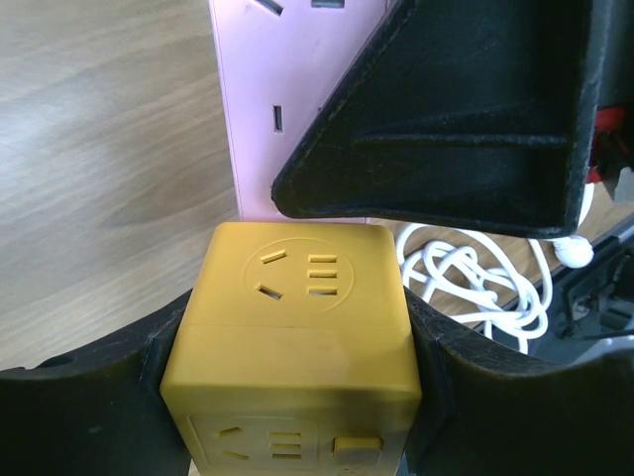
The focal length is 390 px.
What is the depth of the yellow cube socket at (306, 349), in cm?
9.4
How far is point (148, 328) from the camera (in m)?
0.094
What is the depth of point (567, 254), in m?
0.399
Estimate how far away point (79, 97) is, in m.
0.214
